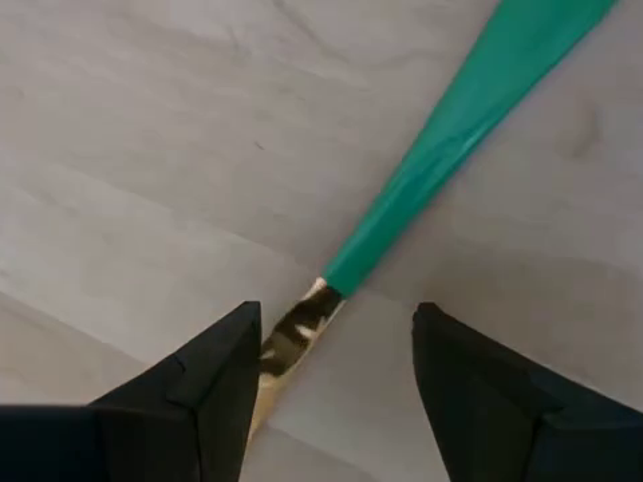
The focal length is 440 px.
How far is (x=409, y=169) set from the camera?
0.369 ft

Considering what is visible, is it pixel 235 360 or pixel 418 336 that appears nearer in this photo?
pixel 235 360

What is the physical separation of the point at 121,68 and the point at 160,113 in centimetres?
1.9

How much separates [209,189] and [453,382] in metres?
0.083

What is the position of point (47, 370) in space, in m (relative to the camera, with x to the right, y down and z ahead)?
(-0.093, 0.044, 0.140)

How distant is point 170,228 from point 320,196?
0.047m

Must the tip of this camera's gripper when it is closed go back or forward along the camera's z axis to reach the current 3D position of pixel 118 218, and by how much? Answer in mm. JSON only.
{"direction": "forward", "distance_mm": 22}

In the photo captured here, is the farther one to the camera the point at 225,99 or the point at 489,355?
the point at 225,99

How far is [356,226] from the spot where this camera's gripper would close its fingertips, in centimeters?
2.5

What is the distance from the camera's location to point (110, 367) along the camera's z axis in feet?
0.443

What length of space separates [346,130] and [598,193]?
63 millimetres

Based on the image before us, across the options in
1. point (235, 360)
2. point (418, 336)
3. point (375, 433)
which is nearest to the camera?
point (235, 360)

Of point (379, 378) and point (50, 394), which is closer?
point (379, 378)

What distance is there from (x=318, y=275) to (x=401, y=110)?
4.9cm

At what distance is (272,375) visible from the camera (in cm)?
12.2

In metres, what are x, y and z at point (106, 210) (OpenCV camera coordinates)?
(-0.068, -0.009, 0.132)

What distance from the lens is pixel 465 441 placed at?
79 mm

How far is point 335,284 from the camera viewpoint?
0.117 m

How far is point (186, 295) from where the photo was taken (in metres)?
0.128

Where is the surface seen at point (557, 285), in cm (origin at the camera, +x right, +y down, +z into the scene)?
(5.8, 1.1, 11.0)

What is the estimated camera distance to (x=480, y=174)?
4.38 inches

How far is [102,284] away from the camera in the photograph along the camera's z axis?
13.4 centimetres

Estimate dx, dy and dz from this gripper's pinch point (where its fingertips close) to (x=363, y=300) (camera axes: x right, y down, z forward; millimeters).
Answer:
(7, -3, 9)

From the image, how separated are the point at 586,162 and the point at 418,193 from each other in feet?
0.130

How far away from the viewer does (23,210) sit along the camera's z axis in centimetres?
13.8

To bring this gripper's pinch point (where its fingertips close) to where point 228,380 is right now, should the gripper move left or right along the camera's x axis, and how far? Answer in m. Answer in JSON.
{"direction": "left", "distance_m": 0.019}

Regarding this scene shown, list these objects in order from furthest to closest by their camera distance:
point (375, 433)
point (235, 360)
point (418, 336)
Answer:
point (375, 433) → point (418, 336) → point (235, 360)
